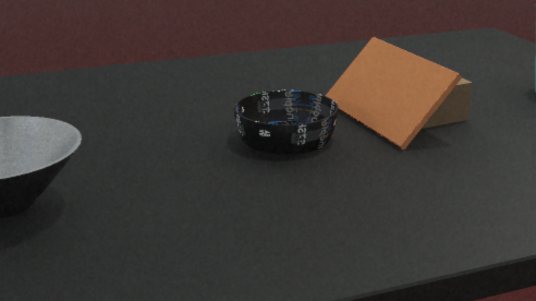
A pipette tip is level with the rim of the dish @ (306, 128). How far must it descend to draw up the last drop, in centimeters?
3 cm
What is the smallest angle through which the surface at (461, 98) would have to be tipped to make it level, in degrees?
90 degrees
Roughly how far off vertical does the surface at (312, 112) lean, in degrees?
17 degrees
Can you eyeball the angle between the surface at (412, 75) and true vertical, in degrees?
44 degrees
